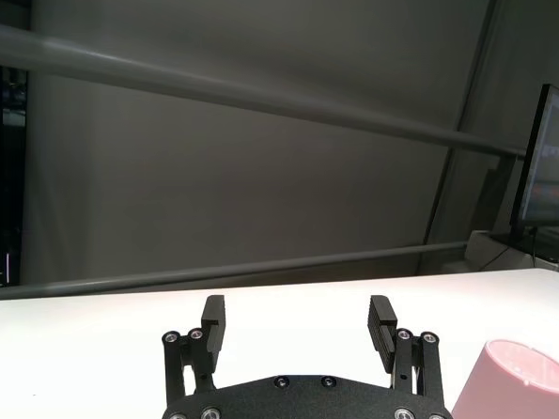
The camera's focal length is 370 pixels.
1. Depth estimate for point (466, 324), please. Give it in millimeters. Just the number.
453
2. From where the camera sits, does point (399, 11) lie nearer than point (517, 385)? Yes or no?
No.
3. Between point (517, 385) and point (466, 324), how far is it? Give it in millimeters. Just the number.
306
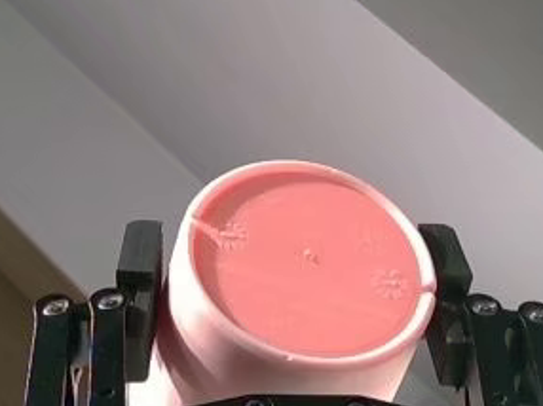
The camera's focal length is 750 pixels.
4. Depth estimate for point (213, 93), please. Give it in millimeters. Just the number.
923
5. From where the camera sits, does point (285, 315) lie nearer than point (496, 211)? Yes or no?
Yes.
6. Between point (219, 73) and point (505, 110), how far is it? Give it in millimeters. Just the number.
374
